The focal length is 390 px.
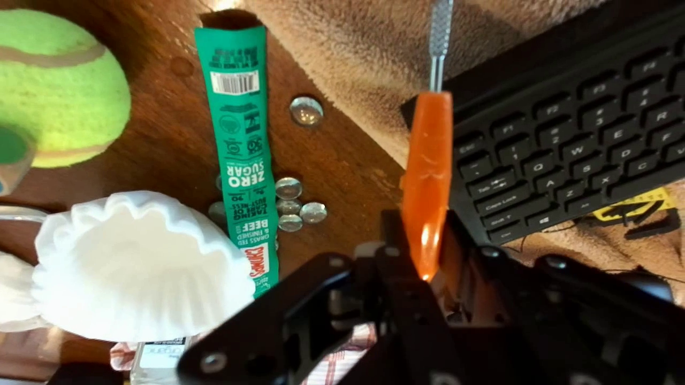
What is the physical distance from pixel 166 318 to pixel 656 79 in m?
0.344

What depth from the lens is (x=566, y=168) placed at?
8.13 inches

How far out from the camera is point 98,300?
0.284 metres

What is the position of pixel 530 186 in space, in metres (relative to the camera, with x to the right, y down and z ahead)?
(0.101, -0.004, 0.215)

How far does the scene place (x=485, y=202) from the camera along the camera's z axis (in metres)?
0.214

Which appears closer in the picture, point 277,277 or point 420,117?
point 420,117

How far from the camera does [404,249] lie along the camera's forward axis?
0.427 ft

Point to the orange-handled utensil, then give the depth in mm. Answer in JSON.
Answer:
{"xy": [432, 134], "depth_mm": 149}

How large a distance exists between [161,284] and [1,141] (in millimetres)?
211

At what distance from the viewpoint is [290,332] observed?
0.314 feet

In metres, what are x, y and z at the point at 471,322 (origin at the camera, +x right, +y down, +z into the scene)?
(0.040, 0.041, 0.126)

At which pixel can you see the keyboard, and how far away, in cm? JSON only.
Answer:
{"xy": [557, 144], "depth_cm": 18.8}

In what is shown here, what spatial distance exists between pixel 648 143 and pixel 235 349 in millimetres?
219

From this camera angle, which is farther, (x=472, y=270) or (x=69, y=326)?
(x=69, y=326)

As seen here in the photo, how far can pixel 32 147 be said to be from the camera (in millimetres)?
143

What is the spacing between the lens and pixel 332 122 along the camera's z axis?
226mm

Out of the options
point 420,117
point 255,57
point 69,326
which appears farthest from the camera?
point 69,326

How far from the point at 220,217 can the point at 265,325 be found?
19.8cm

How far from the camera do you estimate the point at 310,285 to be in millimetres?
108
